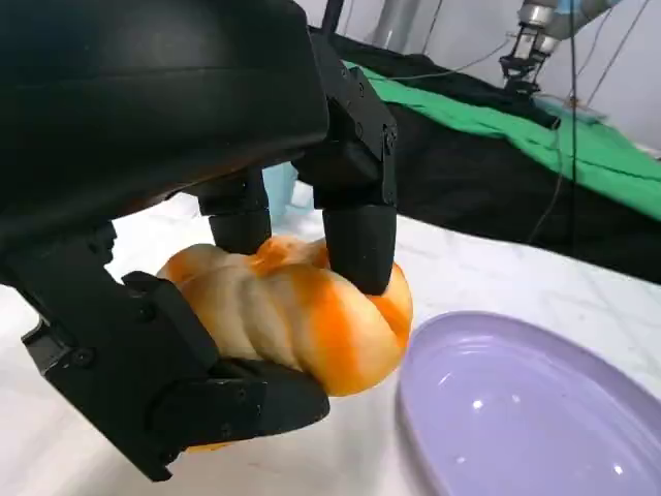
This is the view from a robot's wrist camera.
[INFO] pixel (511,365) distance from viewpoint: 29.7cm.
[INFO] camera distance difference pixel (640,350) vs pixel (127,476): 21.7cm.
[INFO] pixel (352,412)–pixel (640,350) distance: 32.5cm.
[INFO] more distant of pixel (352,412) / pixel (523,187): Pixel (523,187).
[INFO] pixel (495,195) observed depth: 69.0cm.
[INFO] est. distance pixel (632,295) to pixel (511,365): 31.4cm.
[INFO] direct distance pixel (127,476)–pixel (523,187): 67.9cm.
